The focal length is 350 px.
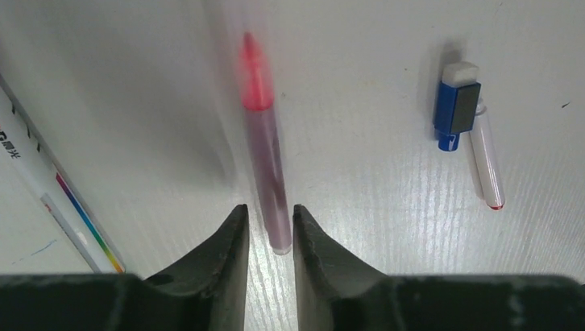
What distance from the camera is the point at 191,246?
164 mm

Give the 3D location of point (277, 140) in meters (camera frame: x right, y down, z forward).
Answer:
(-0.007, -0.011, 0.149)

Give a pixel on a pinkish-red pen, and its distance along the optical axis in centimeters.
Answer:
[263, 146], 14.8 centimeters

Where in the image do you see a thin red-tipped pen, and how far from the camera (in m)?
[488, 166], 0.189 m

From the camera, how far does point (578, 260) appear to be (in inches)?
11.01

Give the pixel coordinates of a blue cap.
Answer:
[458, 105]

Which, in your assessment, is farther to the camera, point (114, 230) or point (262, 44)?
point (114, 230)

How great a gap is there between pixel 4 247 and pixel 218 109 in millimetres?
108

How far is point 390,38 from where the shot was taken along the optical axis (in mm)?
141

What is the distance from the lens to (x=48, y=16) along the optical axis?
0.104 m

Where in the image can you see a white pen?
[37,169]

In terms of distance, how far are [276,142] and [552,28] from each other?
0.442 feet

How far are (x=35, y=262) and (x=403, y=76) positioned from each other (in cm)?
17.9

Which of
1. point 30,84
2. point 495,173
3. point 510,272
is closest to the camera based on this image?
point 30,84

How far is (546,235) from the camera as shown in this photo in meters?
0.249

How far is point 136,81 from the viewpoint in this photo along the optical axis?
4.76 inches

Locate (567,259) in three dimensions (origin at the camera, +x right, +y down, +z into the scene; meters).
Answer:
(0.212, 0.073, 0.275)

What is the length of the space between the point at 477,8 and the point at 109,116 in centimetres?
15.2

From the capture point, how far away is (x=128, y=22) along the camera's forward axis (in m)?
0.112

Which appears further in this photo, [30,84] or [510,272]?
[510,272]

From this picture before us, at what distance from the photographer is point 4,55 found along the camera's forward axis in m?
0.106
